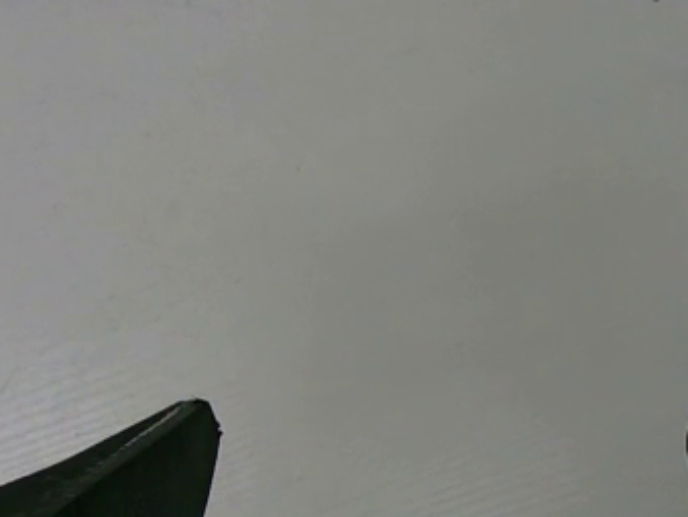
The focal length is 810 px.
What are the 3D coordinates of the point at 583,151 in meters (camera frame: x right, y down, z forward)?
(0.114, -0.051, 0.374)

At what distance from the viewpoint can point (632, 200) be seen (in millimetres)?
363

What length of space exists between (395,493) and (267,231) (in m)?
0.13

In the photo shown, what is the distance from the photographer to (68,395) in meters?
0.33

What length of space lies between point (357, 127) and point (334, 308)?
0.298 feet

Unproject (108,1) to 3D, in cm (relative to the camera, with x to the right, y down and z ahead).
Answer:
(-11.3, -12.5, 41.5)

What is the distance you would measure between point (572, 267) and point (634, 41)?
0.437ft

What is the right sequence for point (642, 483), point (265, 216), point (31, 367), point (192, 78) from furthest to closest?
point (192, 78) > point (265, 216) > point (31, 367) > point (642, 483)

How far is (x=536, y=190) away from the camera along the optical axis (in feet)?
1.20

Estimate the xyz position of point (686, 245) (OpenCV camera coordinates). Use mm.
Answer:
(157, -6, 352)

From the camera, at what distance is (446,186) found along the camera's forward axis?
1.207ft

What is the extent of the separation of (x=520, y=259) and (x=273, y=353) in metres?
0.12

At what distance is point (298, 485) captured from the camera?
0.32 m

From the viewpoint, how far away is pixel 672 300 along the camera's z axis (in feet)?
1.12

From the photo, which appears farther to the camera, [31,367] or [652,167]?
[652,167]

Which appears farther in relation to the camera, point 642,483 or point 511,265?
point 511,265

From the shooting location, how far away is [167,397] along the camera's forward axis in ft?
1.09

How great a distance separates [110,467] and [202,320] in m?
0.23

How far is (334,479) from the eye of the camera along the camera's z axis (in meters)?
0.32

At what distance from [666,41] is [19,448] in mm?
353

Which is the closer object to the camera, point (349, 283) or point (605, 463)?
point (605, 463)

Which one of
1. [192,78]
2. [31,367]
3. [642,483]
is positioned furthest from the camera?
[192,78]

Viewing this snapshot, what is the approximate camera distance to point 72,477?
0.358 ft
